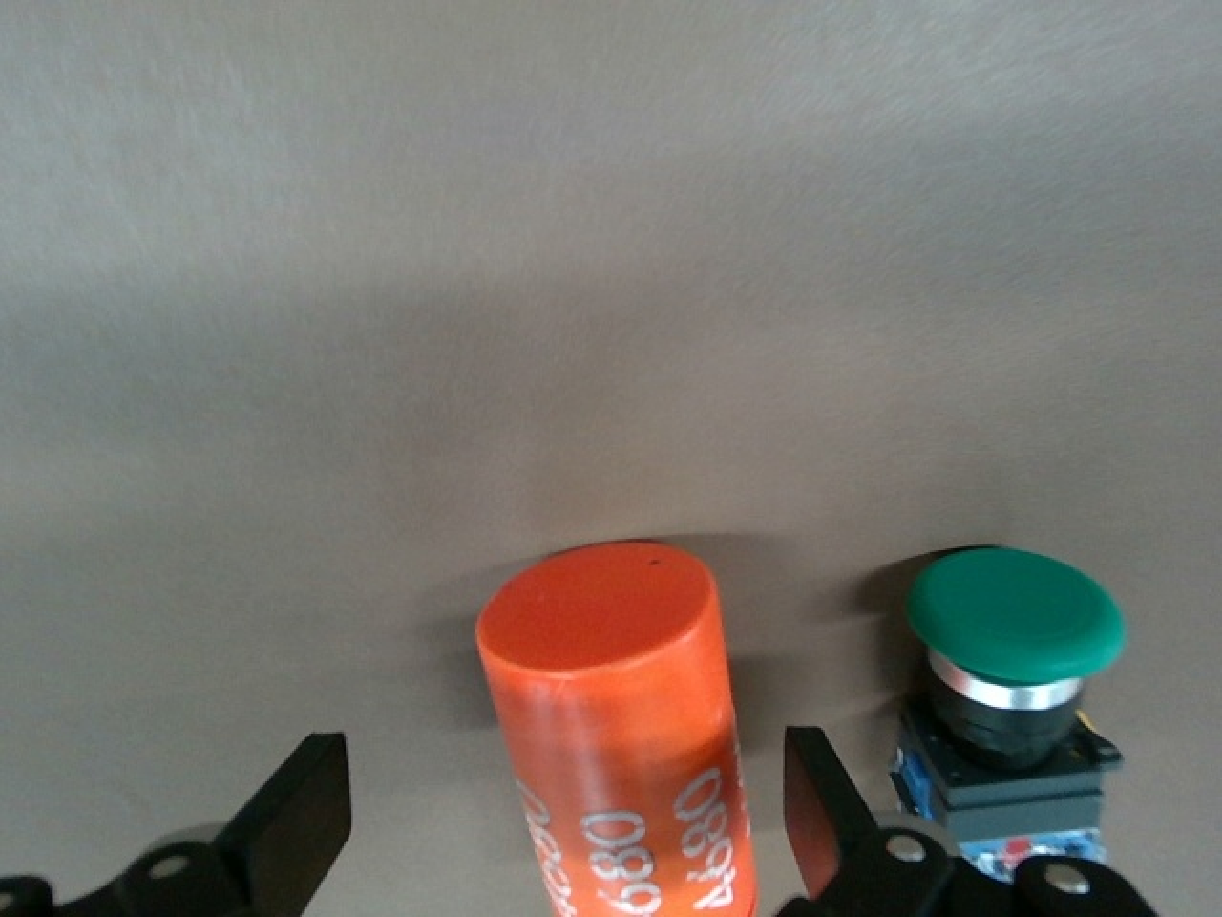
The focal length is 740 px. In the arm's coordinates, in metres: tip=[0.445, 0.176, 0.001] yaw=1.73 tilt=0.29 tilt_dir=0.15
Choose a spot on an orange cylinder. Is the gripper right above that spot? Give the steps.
Orange cylinder: pixel (600, 640)
Going straight down, the gripper lands at: (570, 746)
Gap right in the picture ≈ 0.009 m
Gap up in the picture ≈ 0.042 m
Picture right, in the arm's axes = (cos(yaw), sin(yaw)) = (cos(1.73), sin(1.73)) = (-0.159, 0.987)
Picture up, in the arm's axes = (-sin(yaw), cos(yaw)) = (-0.987, -0.159)
Move = gap right × picture right + gap up × picture up = 0.009 × (-0.159, 0.987) + 0.042 × (-0.987, -0.159) = (-0.043, 0.002) m
Target = tip + move = (0.445, 0.176) + (-0.043, 0.002) = (0.402, 0.178) m
Length of the move = √((-0.043)² + 0.002²) = 0.043 m
Lined up (within 0.02 m)? 0.043 ≥ 0.02, so no
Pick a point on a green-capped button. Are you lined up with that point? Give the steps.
Green-capped button: pixel (1012, 616)
Going straight down, the gripper lands at: (570, 746)
Gap right in the picture ≈ 0.088 m
Gap up in the picture ≈ 0.038 m
Picture right, in the arm's axes = (cos(yaw), sin(yaw)) = (cos(1.73), sin(1.73)) = (-0.159, 0.987)
Picture up, in the arm's axes = (-sin(yaw), cos(yaw)) = (-0.987, -0.159)
Move = gap right × picture right + gap up × picture up = 0.088 × (-0.159, 0.987) + 0.038 × (-0.987, -0.159) = (-0.051, 0.081) m
Target = tip + move = (0.445, 0.176) + (-0.051, 0.081) = (0.394, 0.257) m
Length of the move = √((-0.051)² + 0.081²) = 0.096 m
Lined up (within 0.02 m)? 0.096 ≥ 0.02, so no
